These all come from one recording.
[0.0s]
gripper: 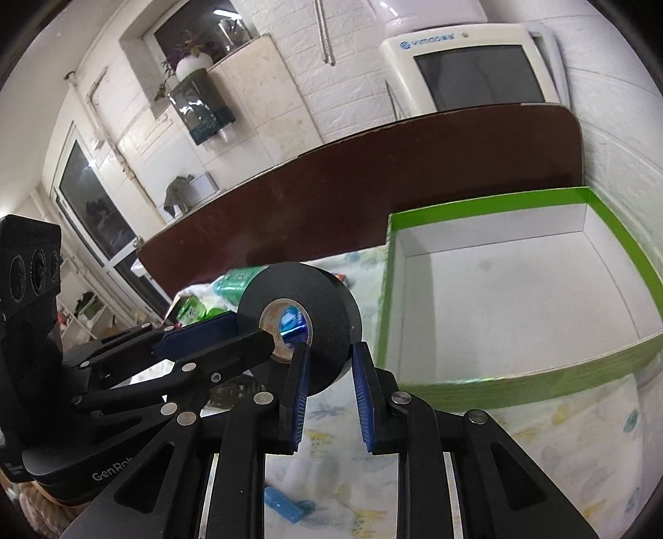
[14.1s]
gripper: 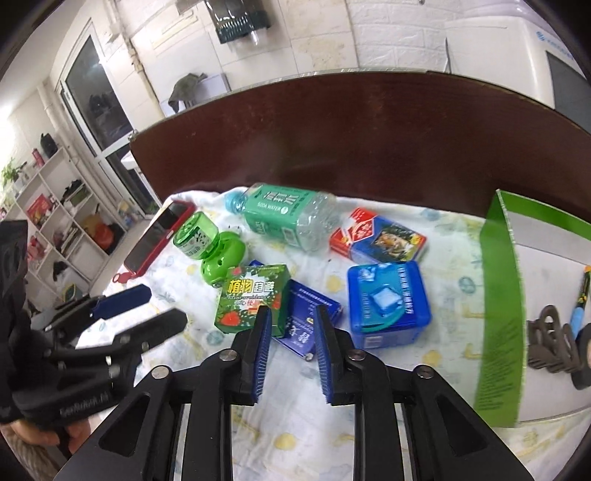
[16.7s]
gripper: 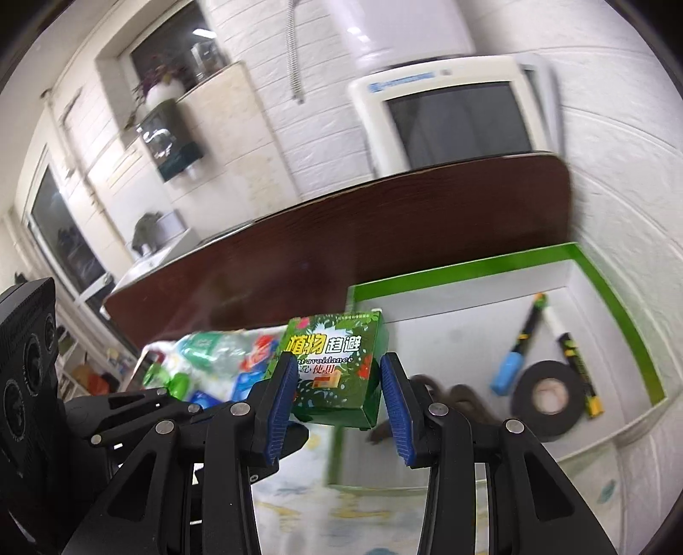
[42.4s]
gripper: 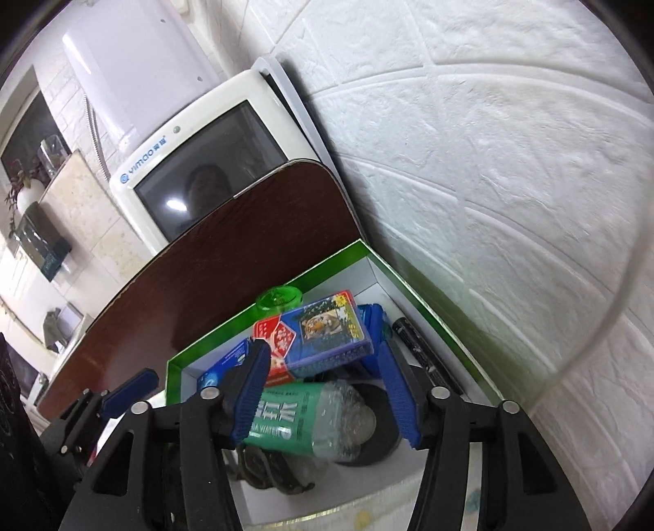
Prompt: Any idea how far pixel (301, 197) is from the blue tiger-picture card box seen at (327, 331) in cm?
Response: 12.8 cm

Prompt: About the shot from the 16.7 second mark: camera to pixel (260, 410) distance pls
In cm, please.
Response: 8.0 cm

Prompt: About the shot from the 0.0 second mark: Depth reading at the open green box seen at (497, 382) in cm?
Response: 12.2 cm

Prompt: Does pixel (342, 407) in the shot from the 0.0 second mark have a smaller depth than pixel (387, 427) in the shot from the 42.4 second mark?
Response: nope

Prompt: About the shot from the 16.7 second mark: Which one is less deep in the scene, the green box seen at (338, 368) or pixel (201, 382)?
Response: the green box seen at (338, 368)

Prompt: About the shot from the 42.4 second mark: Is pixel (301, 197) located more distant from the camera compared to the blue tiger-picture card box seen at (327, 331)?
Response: yep

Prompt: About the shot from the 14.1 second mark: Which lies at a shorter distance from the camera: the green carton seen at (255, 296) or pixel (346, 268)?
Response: the green carton seen at (255, 296)

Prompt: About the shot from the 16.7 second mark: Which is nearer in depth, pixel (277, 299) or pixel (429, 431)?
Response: pixel (429, 431)

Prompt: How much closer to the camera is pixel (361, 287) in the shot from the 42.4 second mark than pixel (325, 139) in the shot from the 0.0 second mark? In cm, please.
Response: 44.7 cm

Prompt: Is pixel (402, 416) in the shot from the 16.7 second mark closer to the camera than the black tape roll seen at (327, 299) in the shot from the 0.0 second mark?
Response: yep

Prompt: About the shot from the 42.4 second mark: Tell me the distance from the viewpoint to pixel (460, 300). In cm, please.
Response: 19.7 cm

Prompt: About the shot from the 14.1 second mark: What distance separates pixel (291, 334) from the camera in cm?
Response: 18.2 cm

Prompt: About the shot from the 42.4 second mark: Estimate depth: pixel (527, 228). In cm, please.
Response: 8.8 cm

